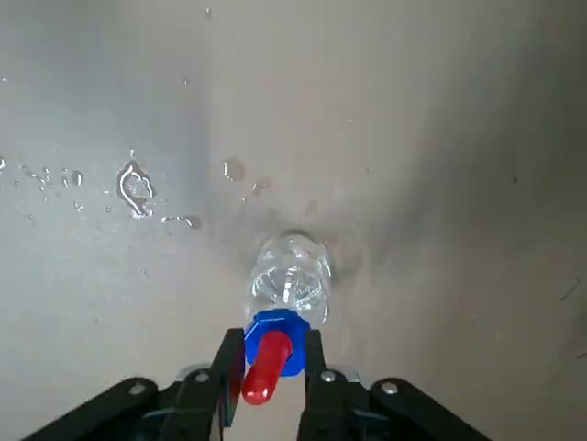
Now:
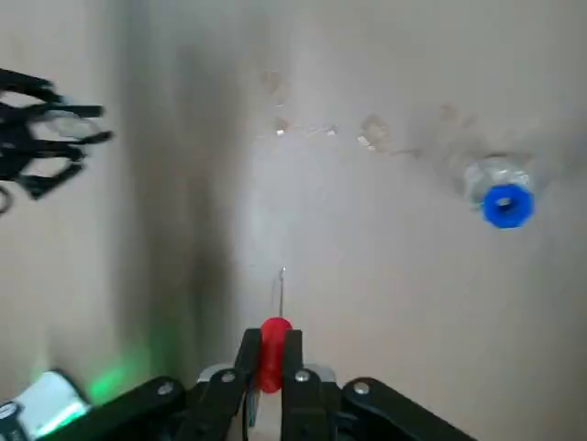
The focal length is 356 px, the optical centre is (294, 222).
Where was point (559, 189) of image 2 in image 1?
[367, 279]
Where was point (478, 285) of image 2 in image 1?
[282, 390]
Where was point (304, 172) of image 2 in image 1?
[40, 236]
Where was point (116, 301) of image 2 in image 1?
out of view
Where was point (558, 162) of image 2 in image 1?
[364, 246]
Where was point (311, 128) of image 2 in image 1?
[44, 172]
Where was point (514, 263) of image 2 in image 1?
hidden
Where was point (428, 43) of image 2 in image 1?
[203, 71]
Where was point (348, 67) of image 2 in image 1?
[91, 88]
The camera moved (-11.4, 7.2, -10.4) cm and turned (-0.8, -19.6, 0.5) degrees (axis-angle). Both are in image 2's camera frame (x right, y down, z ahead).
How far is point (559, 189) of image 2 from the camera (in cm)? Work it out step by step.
Same point in image 1: (367, 279)
Lens distortion: small
Corrected for the turn = (367, 279) rotated by (0.8, 19.6, -0.5) degrees = (510, 280)
Parallax in y = 280 - 189 = 91 px
Pixels from centre = 280 - 222 = 58 px
Depth = (focal length × move down - pixels from centre × move ahead) / parallax = (356 × 7.2 - 58 × (-10.4)) / 91 = (2563.2 - (-603.2)) / 91 = 3166.4 / 91 = 34.8 cm
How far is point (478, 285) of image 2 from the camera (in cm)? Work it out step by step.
Same point in image 1: (282, 390)
Lens distortion: small
Corrected for the turn = (282, 390) rotated by (0.8, 19.6, -0.5) degrees = (409, 392)
Parallax in y = 392 - 285 = 107 px
Pixels from centre = 392 - 222 = 170 px
Depth = (focal length × move down - pixels from centre × move ahead) / parallax = (356 × 7.2 - 170 × (-10.4)) / 107 = (2563.2 - (-1768)) / 107 = 4331.2 / 107 = 40.5 cm
